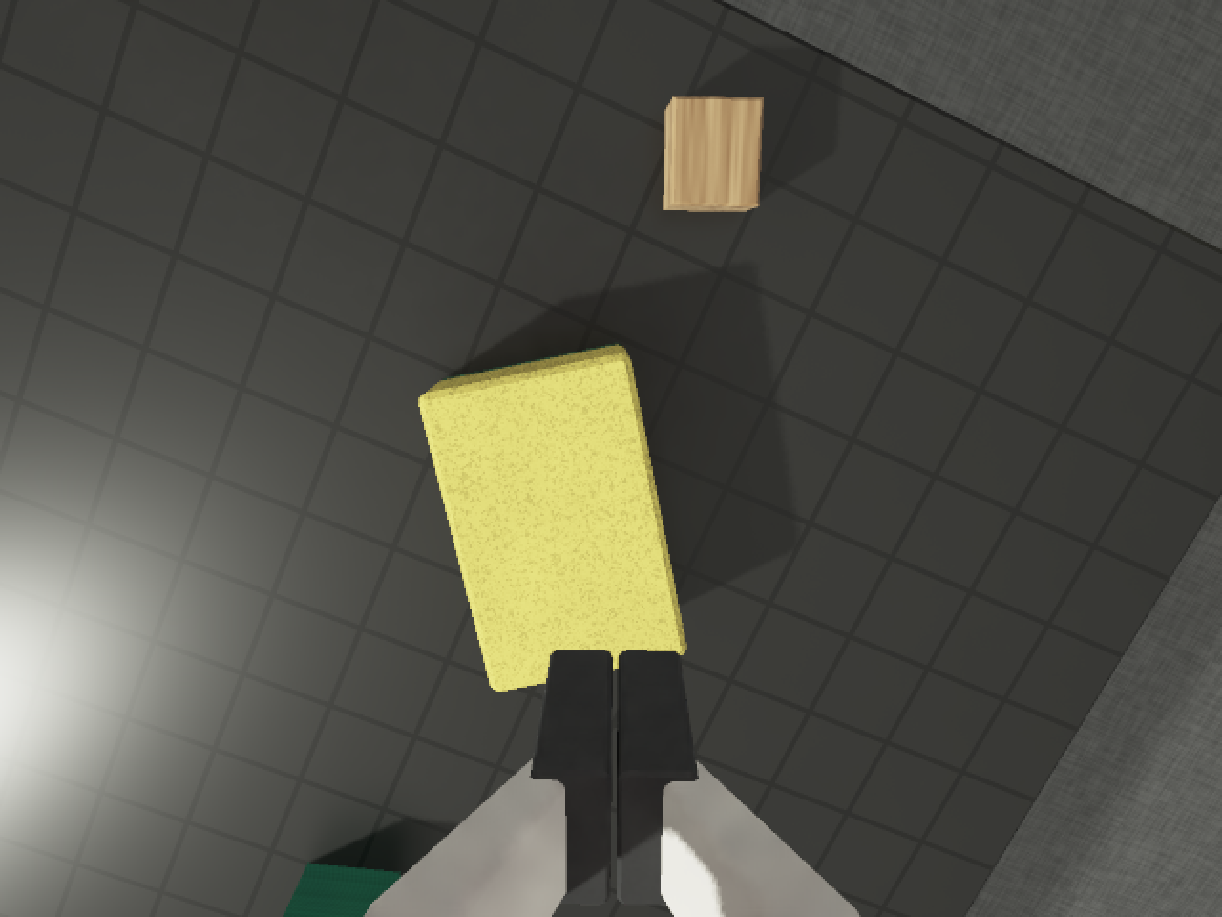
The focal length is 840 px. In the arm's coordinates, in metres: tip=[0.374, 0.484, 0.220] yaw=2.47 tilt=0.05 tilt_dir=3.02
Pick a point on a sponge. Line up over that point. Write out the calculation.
Sponge: pixel (552, 511)
Where the gripper would land: (599, 484)
Offset right in the picture ~ -0.014 m
Offset up in the picture ~ -0.008 m
Picture right, in the arm's axes = (cos(yaw), sin(yaw)) = (cos(2.47), sin(2.47)) = (-0.783, 0.622)
Picture up, in the arm's axes = (-sin(yaw), cos(yaw)) = (-0.622, -0.783)
Move = offset right * picture right + offset up * picture up = -0.014 * (-0.783, 0.622) + (-0.008) * (-0.622, -0.783) = (0.016, -0.002) m
Target = tip + move = (0.374, 0.484) + (0.016, -0.002) = (0.390, 0.482) m
Length of the move = sqrt(0.016**2 + (-0.002)**2) = 0.016 m
Lined up already (within 0.02 m)? 0.016 < 0.02, so yes
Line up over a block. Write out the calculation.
Block: pixel (713, 153)
Where the gripper would land: (599, 484)
Offset right in the picture ~ 0.033 m
Offset up in the picture ~ 0.097 m
Picture right, in the arm's axes = (cos(yaw), sin(yaw)) = (cos(2.47), sin(2.47)) = (-0.783, 0.622)
Picture up, in the arm's axes = (-sin(yaw), cos(yaw)) = (-0.622, -0.783)
Move = offset right * picture right + offset up * picture up = 0.033 * (-0.783, 0.622) + 0.097 * (-0.622, -0.783) = (-0.086, -0.055) m
Target = tip + move = (0.374, 0.484) + (-0.086, -0.055) = (0.288, 0.429) m
Length of the move = sqrt((-0.086)**2 + (-0.055)**2) = 0.102 m
Lined up already (within 0.02 m)? 0.102 >= 0.02, so no
